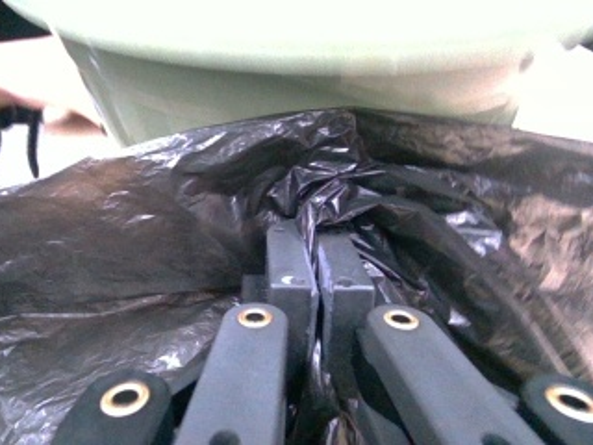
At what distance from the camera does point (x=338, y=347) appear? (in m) 0.081 meters
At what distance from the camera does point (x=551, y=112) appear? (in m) 0.406 meters
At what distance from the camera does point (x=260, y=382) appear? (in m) 0.055 meters
